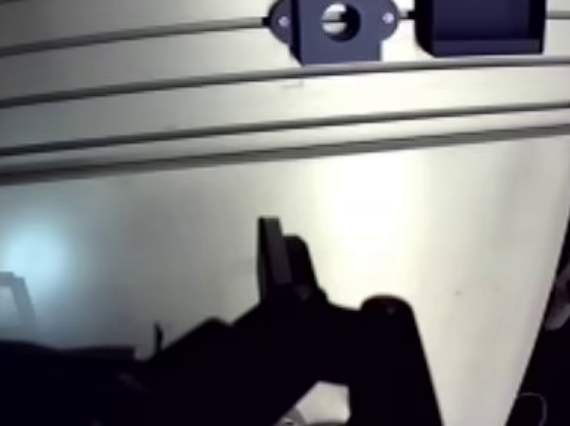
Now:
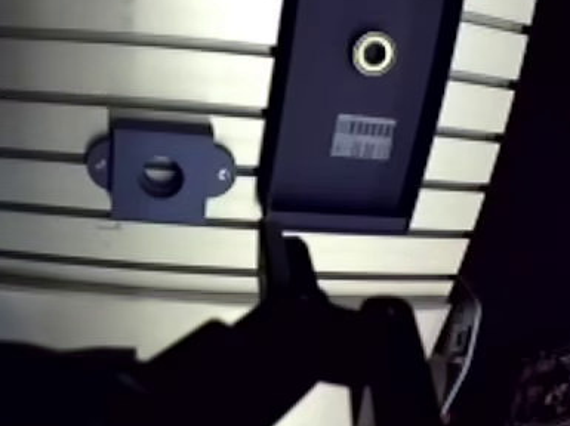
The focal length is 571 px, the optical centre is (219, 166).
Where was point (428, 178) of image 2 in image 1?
[549, 9]
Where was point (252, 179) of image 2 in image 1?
[411, 22]
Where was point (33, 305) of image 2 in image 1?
[224, 182]
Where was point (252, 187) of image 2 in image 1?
[412, 29]
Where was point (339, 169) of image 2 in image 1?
[478, 4]
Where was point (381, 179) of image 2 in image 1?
[511, 10]
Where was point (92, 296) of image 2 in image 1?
[281, 161]
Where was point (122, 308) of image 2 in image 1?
[309, 171]
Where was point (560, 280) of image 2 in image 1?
out of view
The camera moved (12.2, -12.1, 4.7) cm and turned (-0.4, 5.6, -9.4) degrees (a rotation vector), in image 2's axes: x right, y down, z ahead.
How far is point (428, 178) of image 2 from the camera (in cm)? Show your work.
Same point in image 1: (549, 9)
Lens distortion: too large to triangulate
Depth ~ 47.3 cm
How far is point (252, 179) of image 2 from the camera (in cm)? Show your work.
Same point in image 1: (411, 22)
Lens distortion: too large to triangulate
Depth ~ 46.4 cm
